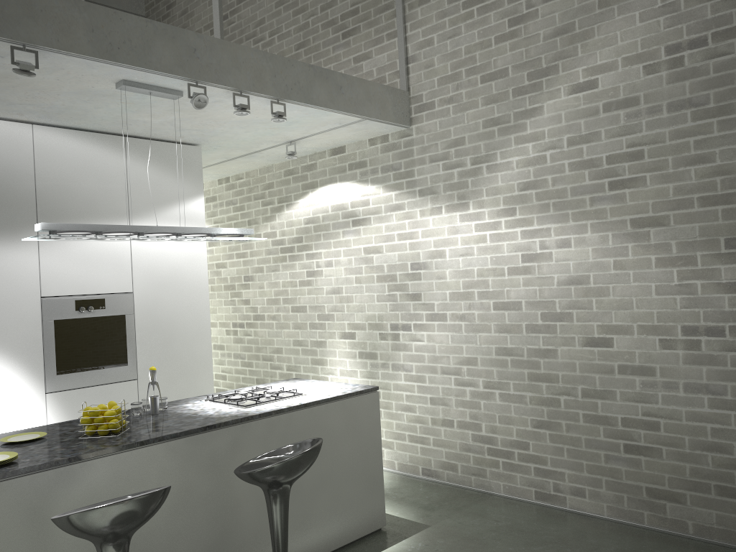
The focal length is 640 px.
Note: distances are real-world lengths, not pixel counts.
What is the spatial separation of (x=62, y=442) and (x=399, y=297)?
3045mm

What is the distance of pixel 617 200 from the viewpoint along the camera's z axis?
13.9 feet

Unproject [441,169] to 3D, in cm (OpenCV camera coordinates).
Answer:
(60, -87, 521)

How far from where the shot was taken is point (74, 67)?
11.8 feet

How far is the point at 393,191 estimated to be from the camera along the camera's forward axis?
18.3 feet

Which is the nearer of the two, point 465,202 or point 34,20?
point 34,20

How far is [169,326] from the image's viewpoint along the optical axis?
5347 millimetres

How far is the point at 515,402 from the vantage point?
4801mm

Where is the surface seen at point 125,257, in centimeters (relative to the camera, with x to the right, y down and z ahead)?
(-194, -15, 510)

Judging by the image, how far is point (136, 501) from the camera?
2434 millimetres

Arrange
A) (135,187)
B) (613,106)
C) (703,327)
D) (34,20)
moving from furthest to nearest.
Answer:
(135,187) → (613,106) → (703,327) → (34,20)

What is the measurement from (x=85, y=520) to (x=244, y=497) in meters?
1.28

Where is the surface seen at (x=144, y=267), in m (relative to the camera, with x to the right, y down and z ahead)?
(-1.83, -0.07, 5.22)

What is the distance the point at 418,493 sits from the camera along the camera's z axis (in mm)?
5073

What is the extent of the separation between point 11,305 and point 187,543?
7.53ft

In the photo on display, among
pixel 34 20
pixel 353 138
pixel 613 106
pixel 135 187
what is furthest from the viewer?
pixel 353 138

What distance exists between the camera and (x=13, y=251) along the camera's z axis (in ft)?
14.8

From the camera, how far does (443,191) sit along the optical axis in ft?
17.1

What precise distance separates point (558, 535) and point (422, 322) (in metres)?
1.97

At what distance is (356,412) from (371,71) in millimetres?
3110

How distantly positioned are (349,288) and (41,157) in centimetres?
276
